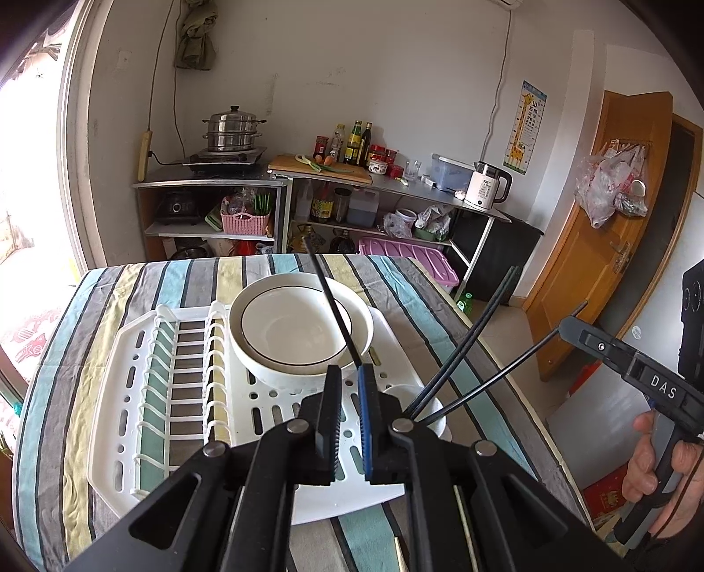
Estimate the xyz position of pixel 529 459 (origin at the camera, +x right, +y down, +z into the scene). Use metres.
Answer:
(0.240, 0.206, 0.251)

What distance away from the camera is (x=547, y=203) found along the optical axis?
4.785 feet

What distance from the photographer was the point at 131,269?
1.268 ft

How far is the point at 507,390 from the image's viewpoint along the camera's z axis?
342mm

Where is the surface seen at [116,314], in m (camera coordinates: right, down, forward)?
(-0.356, 0.018, 0.305)

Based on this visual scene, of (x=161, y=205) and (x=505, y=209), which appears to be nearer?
(x=161, y=205)

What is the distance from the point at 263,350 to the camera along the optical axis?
253 mm

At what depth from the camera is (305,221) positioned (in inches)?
54.61

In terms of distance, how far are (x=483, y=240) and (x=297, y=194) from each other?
99.4 cm

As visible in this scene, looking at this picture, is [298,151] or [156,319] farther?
[298,151]

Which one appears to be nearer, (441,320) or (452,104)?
(441,320)

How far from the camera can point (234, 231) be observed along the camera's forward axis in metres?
1.09

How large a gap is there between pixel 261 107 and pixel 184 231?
30.29 inches

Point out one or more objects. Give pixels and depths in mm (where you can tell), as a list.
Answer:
- white utensil cup (433, 397)
- striped tablecloth (111, 309)
- white drying rack (145, 397): 222 mm

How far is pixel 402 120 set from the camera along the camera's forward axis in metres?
1.23

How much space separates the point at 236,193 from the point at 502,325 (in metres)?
1.81

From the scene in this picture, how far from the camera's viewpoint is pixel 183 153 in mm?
1186

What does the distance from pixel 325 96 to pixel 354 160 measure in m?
0.41
